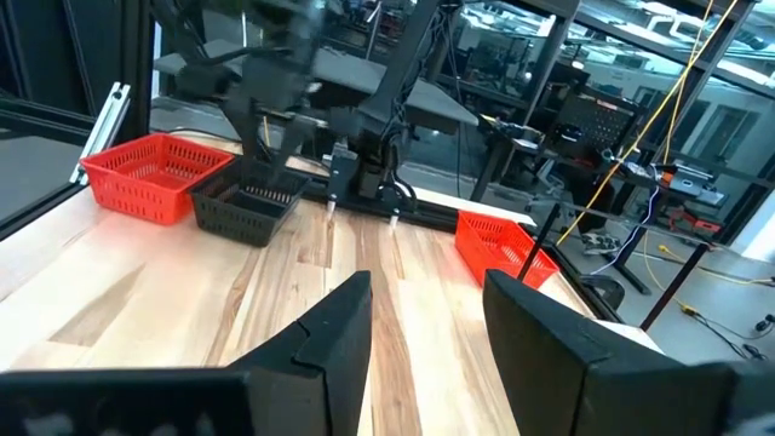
- how much do we shift the wrist sideways to center the fingers on the black basket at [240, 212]
Reply in plain English.
- Centering the tool tip on the black basket calls for a sideways translation of 19.0 centimeters left.
- If we only count the gripper's forward direction, how far is the black basket from the fingertips? Reply in plain English.
- The fingertips would come level with the black basket after a forward move of 33.2 centimeters.
